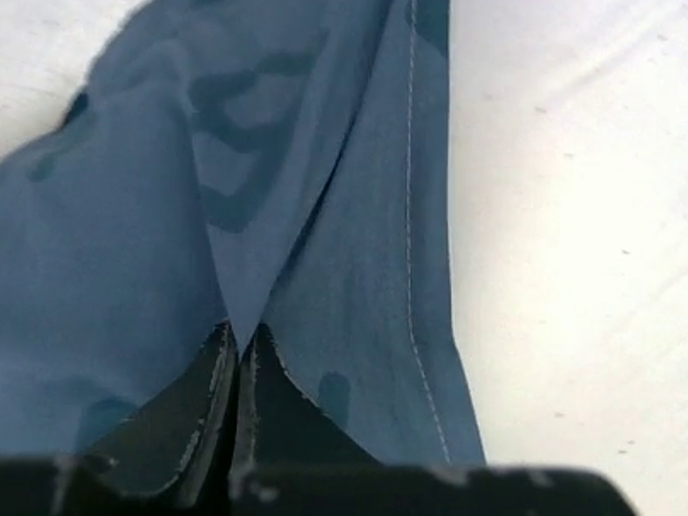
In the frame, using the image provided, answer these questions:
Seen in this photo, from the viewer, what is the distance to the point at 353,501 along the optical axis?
1.29 inches

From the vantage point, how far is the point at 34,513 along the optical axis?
3.1cm

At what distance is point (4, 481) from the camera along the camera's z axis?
1.24 inches

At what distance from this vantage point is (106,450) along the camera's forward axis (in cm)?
7.7

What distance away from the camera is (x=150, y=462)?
7.3 cm

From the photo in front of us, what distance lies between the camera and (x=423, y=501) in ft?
0.109

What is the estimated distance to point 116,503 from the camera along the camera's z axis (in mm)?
41

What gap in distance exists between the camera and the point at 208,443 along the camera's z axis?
3.23 inches

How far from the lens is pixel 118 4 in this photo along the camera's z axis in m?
0.293
